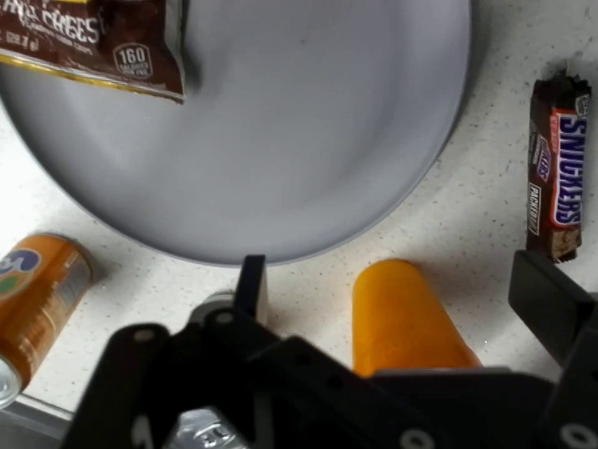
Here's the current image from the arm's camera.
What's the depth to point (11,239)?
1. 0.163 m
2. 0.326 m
2. 0.326 m
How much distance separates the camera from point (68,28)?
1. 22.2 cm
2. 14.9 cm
1. 22.2 cm
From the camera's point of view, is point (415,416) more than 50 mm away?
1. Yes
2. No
1. Yes
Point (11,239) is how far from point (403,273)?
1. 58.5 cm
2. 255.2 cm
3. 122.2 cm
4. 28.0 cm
4. 28.0 cm
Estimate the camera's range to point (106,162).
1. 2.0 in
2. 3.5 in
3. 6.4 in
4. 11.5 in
4. 11.5 in
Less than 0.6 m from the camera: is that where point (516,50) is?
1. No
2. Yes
2. Yes
